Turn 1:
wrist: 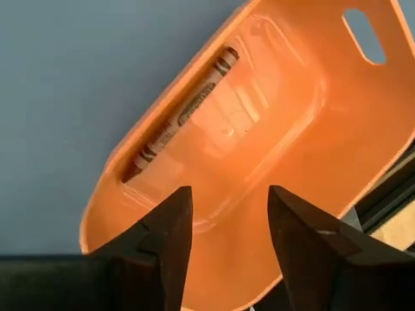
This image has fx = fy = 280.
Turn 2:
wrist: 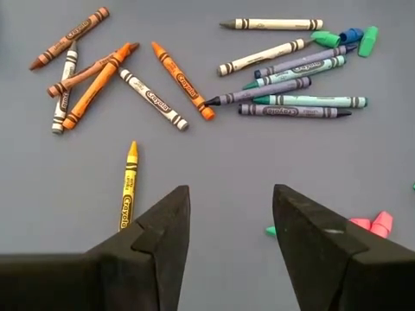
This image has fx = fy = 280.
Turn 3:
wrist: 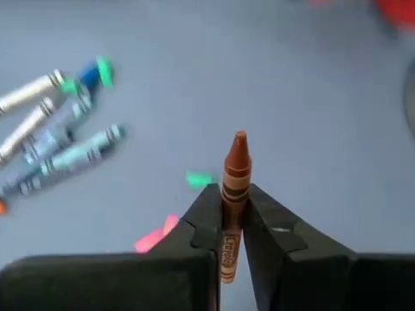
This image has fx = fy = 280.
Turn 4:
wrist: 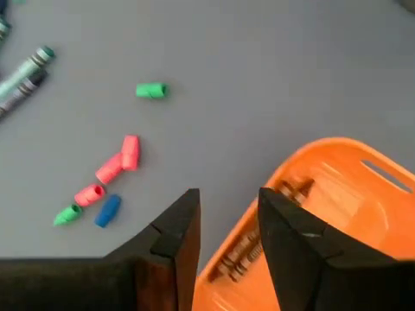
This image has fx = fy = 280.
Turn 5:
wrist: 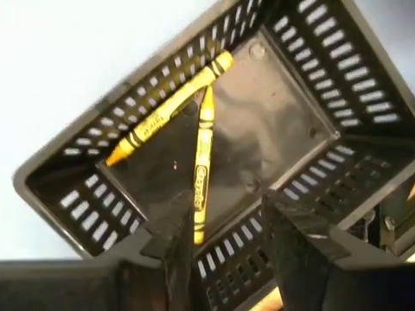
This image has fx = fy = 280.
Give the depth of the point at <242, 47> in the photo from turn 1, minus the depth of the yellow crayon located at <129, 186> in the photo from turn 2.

-7.0cm

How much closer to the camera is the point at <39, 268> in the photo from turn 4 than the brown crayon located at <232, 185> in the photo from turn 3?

5.1cm

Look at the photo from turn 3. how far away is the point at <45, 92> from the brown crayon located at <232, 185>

Approximately 24.8cm

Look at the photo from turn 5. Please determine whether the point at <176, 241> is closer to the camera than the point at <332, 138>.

Yes

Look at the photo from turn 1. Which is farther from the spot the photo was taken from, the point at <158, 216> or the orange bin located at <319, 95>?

The orange bin located at <319, 95>

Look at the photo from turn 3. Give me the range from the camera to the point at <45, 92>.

Approximately 26.2cm

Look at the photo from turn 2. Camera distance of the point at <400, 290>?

Approximately 4.5cm

